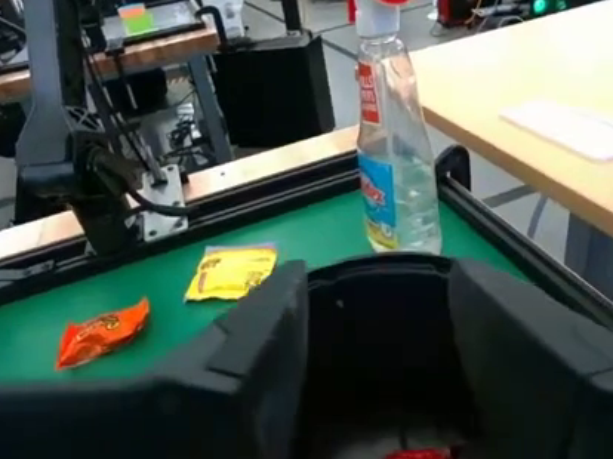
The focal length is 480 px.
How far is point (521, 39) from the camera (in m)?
0.936
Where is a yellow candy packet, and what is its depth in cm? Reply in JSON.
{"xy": [234, 268], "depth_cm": 49.5}
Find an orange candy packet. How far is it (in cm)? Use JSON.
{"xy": [92, 338], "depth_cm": 42.6}
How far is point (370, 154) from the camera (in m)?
0.400
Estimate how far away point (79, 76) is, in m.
0.489
